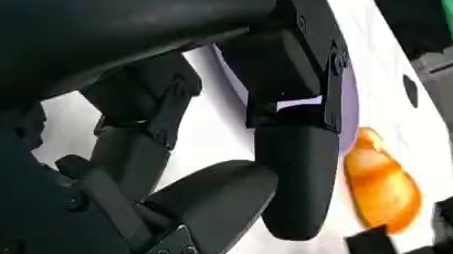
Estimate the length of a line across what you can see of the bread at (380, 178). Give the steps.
Actual size ≈ 5.6 cm
Edges: (352, 201), (400, 164)
Apparent size = √((400 - 352)² + (201 - 164)²) = 61 px
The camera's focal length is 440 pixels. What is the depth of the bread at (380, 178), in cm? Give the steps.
Distance = focal length × actual size / apparent size = 440 × 5.6 / 61 = 40.4 cm
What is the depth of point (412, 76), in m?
0.718
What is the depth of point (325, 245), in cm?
32.9
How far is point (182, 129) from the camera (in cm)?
24.1
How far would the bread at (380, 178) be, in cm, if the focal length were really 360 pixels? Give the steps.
Distance = focal length × actual size / apparent size = 360 × 5.6 / 61 = 33.0 cm
